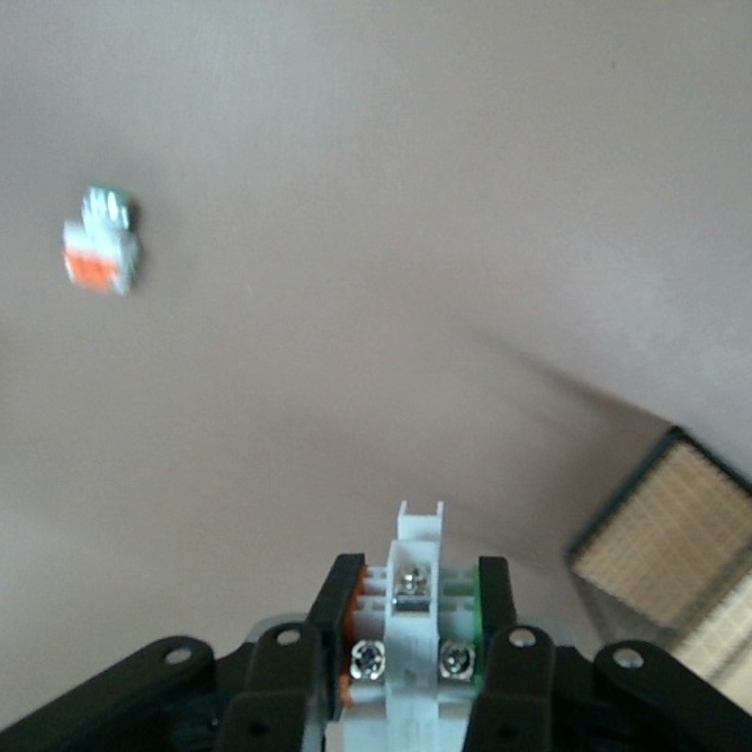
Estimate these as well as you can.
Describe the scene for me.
A black two-finger gripper at the bottom is holding a white part with screws above a plain greyish-beige surface. A small white, orange and green piece lies at the upper left. At the lower right there's a dark-rimmed container with a tan, grid-patterned interior.

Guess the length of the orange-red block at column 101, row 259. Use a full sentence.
At its longest, the orange-red block at column 101, row 259 measures roughly 7.1 cm.

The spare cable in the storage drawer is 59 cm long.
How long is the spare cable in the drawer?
The spare cable is 59 cm long.

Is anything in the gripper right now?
Yes, it's holding a white plastic part with metal screws, with orange on its left side and green on its right.

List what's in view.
Black gripper fingers, white part with screws, small white/orange/green piece, dark-rimmed tan container, plain surface

